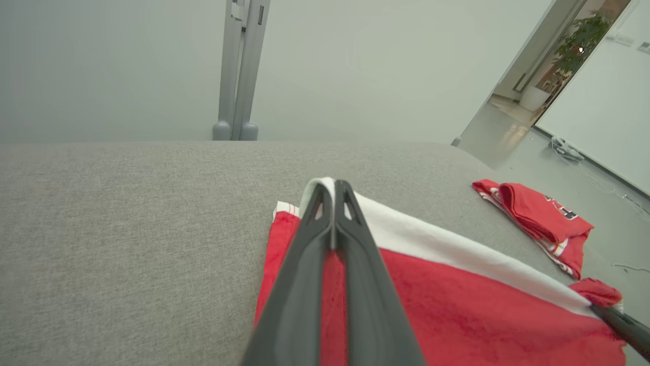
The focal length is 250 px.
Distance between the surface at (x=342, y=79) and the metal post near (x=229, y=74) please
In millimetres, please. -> 290 millimetres
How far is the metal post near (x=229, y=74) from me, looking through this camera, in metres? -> 0.539 metres
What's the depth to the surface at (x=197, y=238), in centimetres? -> 19.6 centimetres
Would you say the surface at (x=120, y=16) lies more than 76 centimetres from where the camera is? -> no
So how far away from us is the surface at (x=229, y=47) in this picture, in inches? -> 19.9 inches
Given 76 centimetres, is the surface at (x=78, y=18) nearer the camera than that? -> yes
